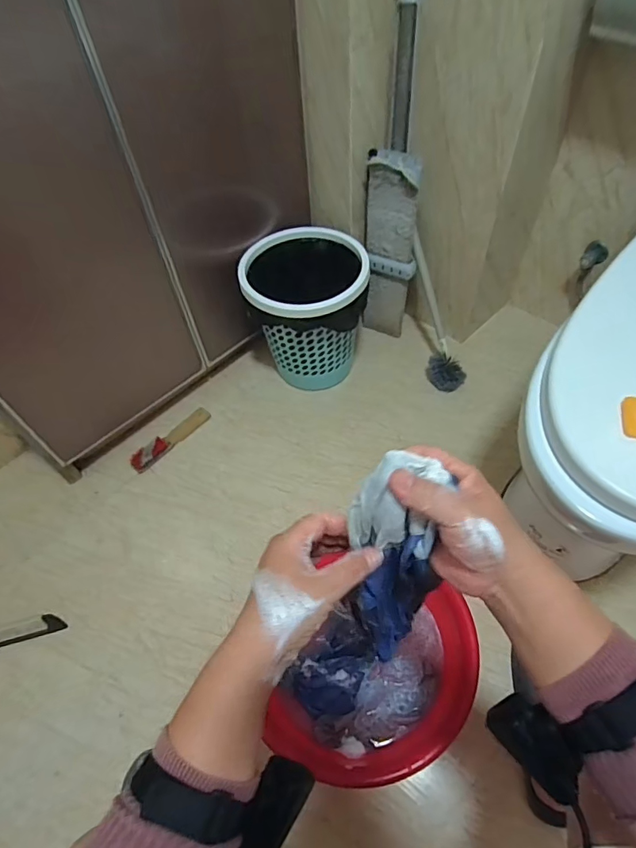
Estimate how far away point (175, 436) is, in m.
1.061
